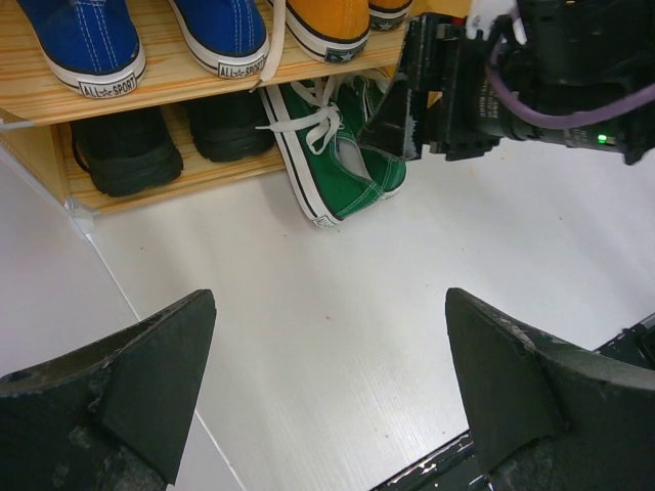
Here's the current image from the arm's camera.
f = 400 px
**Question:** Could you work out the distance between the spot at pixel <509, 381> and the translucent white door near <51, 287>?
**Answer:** 42.9 cm.

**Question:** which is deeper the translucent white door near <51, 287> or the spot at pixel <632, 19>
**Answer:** The translucent white door near <51, 287>.

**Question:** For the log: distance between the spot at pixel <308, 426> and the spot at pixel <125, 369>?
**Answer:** 32.0 cm.

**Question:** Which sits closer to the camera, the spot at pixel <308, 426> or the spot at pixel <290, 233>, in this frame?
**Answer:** The spot at pixel <308, 426>.

